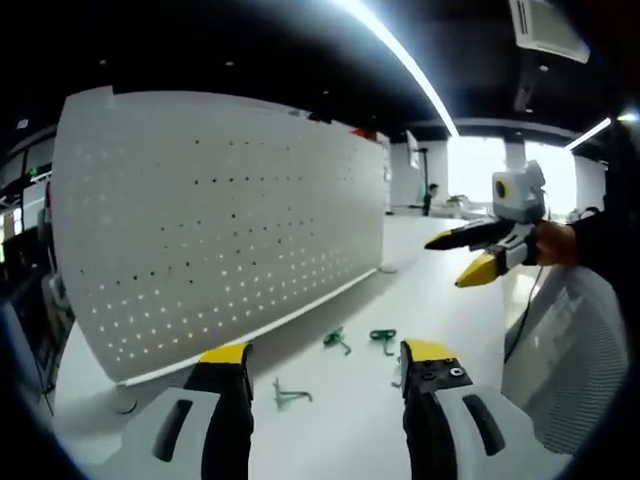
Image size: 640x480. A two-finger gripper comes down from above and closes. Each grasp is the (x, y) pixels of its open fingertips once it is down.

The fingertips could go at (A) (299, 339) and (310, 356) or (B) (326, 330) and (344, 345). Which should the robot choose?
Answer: B

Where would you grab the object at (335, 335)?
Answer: [[318, 343], [348, 333]]

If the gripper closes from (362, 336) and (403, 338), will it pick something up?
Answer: Yes

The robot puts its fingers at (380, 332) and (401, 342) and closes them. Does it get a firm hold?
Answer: No

